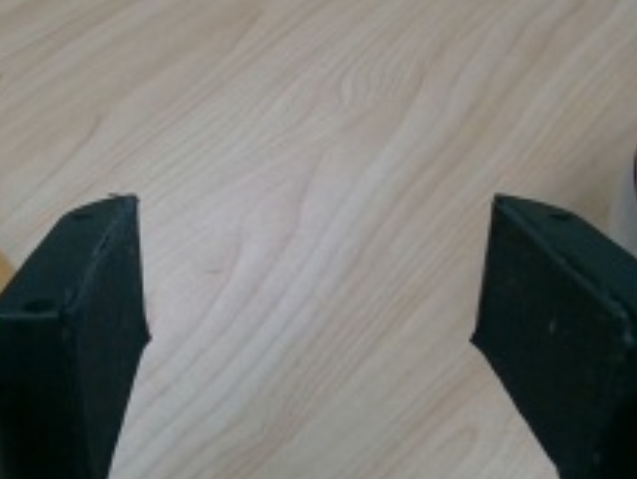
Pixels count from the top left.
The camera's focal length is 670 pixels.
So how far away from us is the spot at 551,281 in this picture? 0.093 m
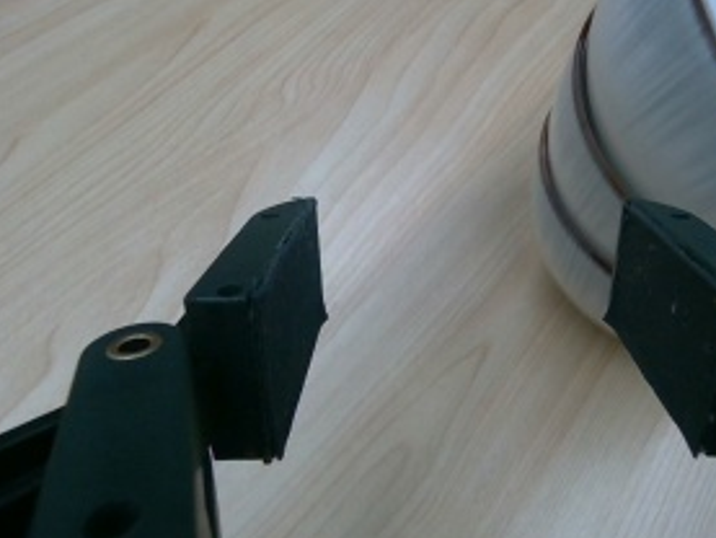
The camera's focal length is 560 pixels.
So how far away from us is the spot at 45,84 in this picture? 0.300 m
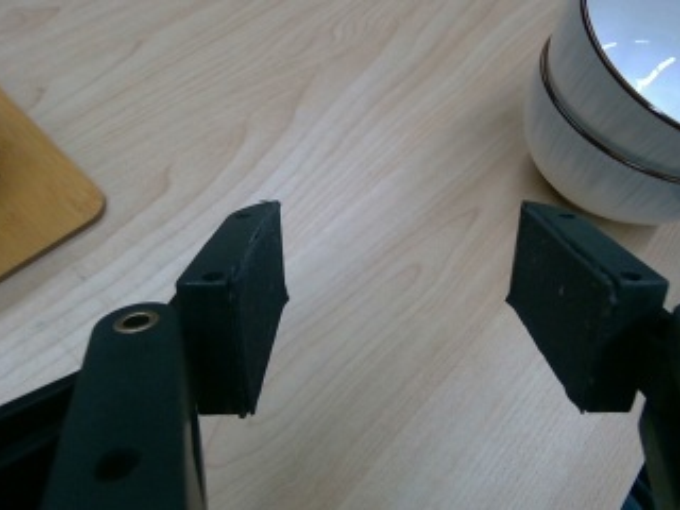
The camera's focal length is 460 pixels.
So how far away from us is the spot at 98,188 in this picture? 0.238 m
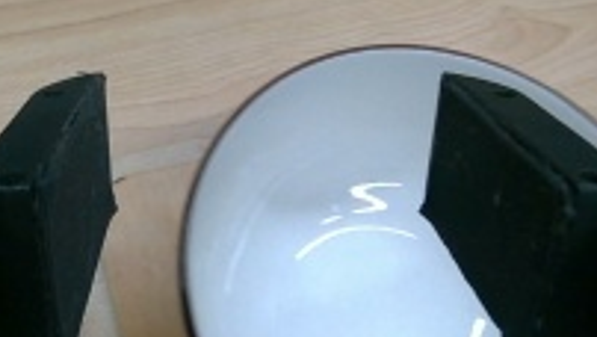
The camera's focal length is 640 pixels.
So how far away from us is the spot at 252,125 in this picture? 0.151 m
